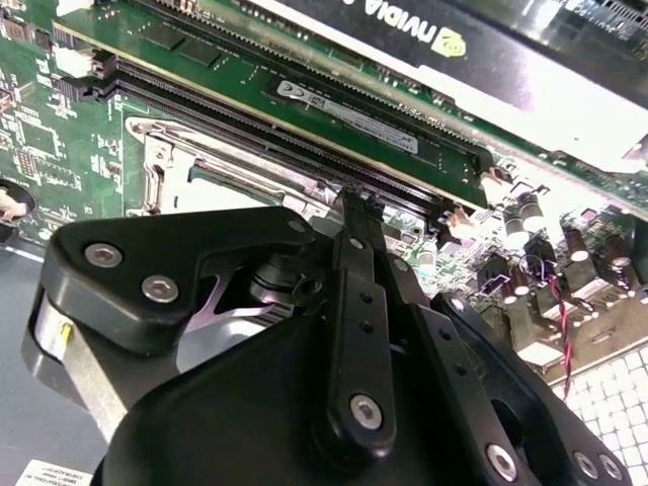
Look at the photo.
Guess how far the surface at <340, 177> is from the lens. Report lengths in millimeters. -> 160
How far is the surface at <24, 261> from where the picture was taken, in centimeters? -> 23.5
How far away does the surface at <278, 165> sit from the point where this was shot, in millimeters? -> 165
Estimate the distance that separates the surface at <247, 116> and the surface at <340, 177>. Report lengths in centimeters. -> 4.2
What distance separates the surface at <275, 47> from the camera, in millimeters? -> 132
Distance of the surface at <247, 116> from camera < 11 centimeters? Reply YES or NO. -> NO
